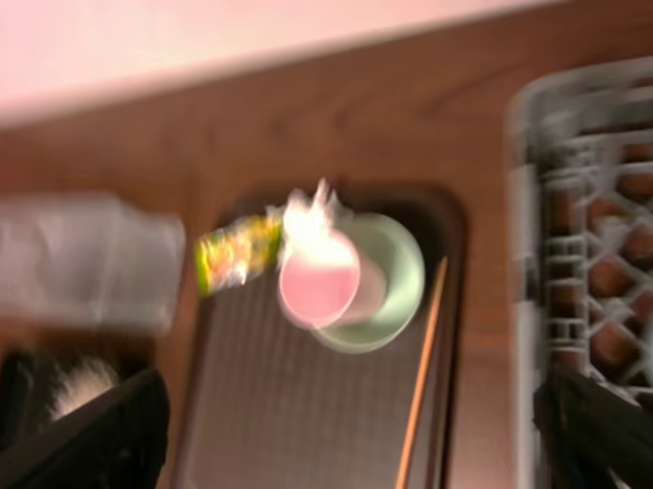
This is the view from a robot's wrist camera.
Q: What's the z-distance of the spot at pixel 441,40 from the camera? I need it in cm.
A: Roughly 47.4 centimeters.
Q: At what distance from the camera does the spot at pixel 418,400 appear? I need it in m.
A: About 0.391 meters from the camera.
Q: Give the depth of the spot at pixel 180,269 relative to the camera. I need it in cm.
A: 57.5 centimeters or so.
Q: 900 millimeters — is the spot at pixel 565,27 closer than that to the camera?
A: Yes
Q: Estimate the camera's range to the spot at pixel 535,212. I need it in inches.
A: I'd say 12.7 inches.
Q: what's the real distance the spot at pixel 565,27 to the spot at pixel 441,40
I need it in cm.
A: Around 12.2 centimeters.
